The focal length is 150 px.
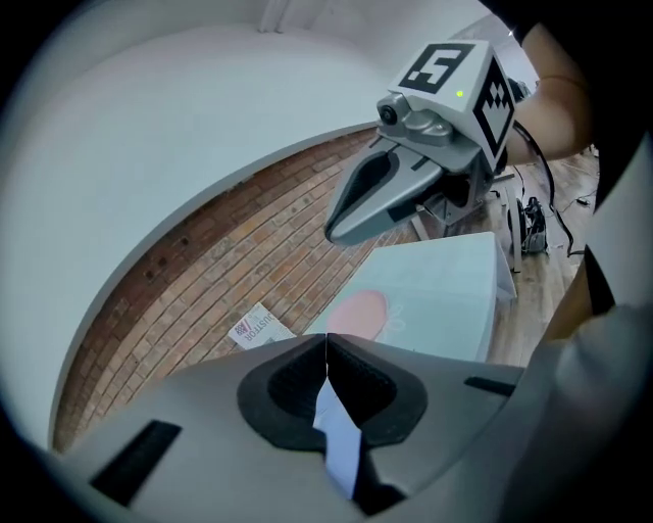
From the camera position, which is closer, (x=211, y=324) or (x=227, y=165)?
(x=227, y=165)

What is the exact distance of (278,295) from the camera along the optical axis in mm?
717

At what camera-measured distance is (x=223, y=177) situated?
0.50m

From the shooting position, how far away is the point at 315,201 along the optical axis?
865 millimetres

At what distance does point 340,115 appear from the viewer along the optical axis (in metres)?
0.83

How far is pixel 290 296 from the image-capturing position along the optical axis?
2.455 feet

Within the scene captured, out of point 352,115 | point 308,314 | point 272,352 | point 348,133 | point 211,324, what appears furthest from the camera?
point 348,133

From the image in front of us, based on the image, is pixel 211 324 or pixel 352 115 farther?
pixel 352 115

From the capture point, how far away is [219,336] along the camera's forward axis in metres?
0.57

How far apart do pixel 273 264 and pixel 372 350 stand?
701mm

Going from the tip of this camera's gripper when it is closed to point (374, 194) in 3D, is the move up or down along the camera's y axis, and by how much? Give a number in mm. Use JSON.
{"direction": "up", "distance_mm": 106}

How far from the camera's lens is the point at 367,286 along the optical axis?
0.74m

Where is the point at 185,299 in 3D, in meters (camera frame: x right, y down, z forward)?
(-0.604, 0.173, 0.518)

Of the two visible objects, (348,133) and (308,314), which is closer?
(308,314)

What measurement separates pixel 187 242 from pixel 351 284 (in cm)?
83.4

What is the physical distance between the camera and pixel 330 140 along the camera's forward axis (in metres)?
0.95

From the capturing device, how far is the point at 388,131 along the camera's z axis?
0.373ft

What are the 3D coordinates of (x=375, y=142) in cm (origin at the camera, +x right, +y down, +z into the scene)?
(4.8, -11.4, 12.7)

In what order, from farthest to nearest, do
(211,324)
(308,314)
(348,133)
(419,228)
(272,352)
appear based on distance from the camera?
(419,228) > (348,133) > (308,314) > (211,324) > (272,352)

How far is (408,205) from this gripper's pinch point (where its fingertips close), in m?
0.12

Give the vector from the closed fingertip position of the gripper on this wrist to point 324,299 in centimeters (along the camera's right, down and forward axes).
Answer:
(-1.6, 17.1, 73.5)

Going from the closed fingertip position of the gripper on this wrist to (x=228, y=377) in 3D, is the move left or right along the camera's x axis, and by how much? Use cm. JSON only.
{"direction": "left", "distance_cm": 4.9}

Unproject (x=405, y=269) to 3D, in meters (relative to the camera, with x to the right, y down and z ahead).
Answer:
(0.355, 0.044, 0.651)

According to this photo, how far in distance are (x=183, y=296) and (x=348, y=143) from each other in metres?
1.44

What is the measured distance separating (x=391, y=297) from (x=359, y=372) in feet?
1.86

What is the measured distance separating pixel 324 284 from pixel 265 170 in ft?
2.29

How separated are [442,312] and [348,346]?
458 mm
